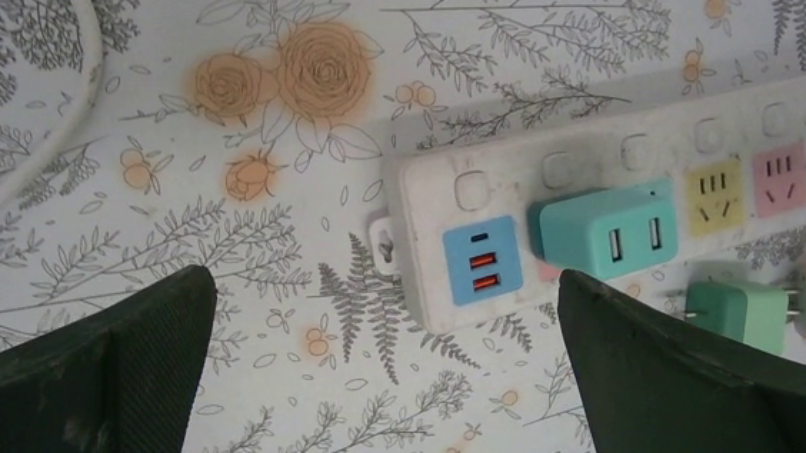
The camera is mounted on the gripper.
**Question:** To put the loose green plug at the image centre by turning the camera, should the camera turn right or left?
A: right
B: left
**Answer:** A

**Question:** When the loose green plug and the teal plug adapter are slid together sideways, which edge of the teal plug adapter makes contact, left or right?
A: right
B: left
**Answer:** A

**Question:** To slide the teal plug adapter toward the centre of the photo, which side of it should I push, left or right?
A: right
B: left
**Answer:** A

